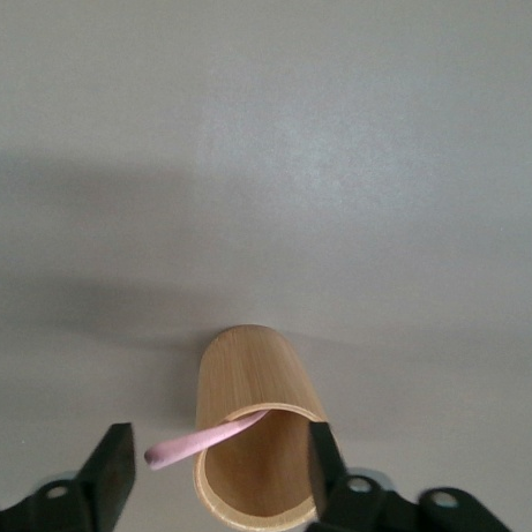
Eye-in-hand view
The forward distance from the fingertips along the gripper's pointing direction to the bamboo cup at 254,444 is 14.7cm.
The lateral shift required before the jaws line up with the bamboo cup at 254,444 is 1.5cm to the right.
In the camera picture, the jaws need to travel toward the bamboo cup at 254,444 by going down.
